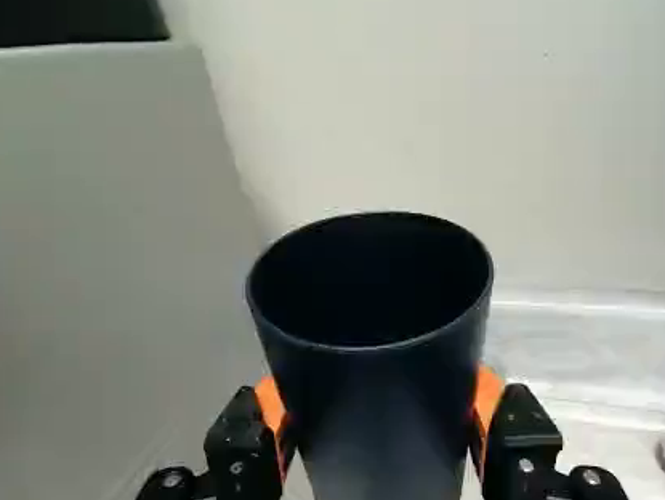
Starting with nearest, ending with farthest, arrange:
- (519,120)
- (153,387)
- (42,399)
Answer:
(42,399) < (153,387) < (519,120)

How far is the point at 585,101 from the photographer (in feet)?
0.932

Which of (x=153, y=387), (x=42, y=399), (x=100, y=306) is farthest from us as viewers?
(x=153, y=387)

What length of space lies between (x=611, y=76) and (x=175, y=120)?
30.8cm

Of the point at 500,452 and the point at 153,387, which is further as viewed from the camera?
the point at 153,387

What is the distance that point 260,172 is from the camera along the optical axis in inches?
16.48

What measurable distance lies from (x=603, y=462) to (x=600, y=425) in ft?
0.130

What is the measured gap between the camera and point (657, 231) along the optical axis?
0.969 ft

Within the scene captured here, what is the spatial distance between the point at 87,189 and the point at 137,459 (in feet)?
0.545

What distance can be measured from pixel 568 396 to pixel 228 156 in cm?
37.8

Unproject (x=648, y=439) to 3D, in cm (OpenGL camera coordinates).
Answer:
(26.8, -16.0, -27.9)

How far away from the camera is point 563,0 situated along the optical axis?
10.57 inches

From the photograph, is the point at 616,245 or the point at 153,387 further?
the point at 616,245

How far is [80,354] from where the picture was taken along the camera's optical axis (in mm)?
219

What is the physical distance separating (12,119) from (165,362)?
15.7cm

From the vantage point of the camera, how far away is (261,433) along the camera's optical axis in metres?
0.128

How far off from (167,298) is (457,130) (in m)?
0.261

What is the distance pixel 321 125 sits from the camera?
0.374 meters

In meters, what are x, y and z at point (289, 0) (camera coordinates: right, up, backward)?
(-0.032, 0.198, -0.341)

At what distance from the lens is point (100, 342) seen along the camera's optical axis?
0.752 ft

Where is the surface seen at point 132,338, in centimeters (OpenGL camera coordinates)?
(-12.2, -5.6, -24.8)

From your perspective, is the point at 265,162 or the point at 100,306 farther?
the point at 265,162

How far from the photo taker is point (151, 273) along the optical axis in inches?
10.34
